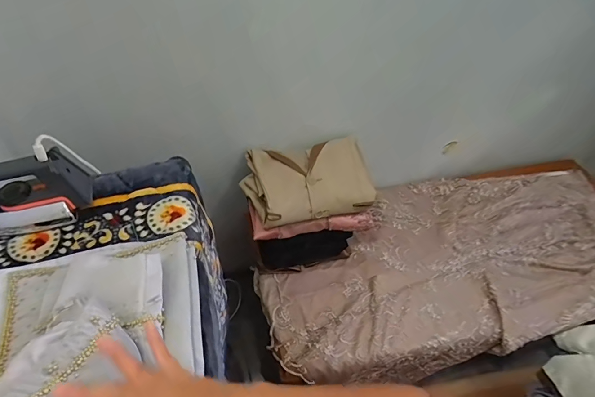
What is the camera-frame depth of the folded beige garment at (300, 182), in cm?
89.7
